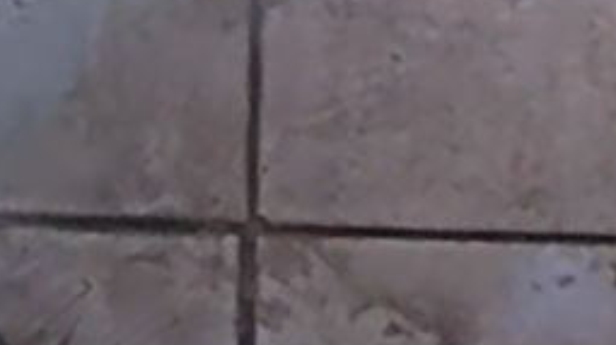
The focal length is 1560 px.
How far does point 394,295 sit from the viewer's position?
60.5 centimetres

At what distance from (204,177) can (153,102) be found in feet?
0.123

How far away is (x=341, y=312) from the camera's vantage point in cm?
60.3

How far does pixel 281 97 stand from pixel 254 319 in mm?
90

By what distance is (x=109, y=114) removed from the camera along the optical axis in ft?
2.041

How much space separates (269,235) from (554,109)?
125mm

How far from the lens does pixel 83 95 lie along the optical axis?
62.3 centimetres

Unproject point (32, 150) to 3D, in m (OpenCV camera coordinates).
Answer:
(-0.109, -0.009, 0.616)

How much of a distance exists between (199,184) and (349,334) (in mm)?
83

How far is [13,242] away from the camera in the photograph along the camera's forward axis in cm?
60.8

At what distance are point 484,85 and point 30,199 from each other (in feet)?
0.611

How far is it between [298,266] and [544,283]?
0.096 metres

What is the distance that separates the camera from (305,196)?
0.615 m

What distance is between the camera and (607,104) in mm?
630

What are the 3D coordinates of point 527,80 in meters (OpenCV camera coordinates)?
(0.088, -0.037, 0.631)

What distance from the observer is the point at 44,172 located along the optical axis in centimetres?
61.5

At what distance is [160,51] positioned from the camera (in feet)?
2.061

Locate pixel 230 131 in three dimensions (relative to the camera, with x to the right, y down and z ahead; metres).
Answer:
(-0.031, -0.016, 0.621)
